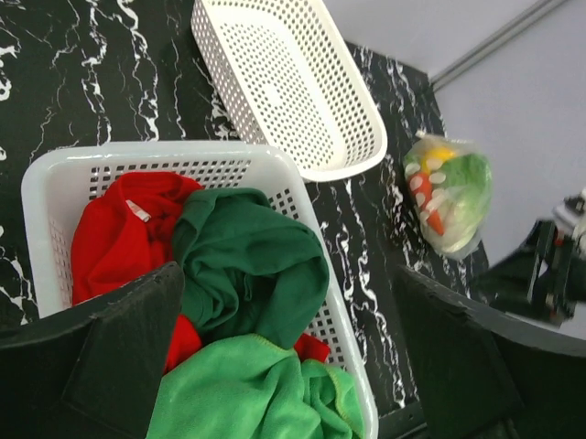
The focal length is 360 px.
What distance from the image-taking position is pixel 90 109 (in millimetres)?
413

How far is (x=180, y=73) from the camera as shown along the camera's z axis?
0.498m

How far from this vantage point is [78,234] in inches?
12.11

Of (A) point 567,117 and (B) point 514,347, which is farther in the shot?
(A) point 567,117

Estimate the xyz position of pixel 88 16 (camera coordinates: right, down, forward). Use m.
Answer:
(-0.262, -0.263, 0.448)

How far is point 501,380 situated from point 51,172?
0.321 meters

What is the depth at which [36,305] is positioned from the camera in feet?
1.081

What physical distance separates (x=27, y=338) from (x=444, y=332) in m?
0.097

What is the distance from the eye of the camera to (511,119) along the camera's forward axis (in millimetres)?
808

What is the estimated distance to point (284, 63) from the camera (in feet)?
2.022

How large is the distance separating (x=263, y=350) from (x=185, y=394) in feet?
0.269

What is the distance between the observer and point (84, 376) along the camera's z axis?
0.078 metres

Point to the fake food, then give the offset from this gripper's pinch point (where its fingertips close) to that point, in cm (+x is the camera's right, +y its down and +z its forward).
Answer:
[447, 188], offset (27.2, -8.0, 48.0)

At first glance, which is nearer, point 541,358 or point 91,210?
point 541,358

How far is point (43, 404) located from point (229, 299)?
0.922ft

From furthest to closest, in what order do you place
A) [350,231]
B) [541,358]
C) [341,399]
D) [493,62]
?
1. [493,62]
2. [350,231]
3. [341,399]
4. [541,358]

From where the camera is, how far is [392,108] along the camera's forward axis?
2.546 feet

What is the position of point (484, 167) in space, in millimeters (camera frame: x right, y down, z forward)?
(337, -98, 627)
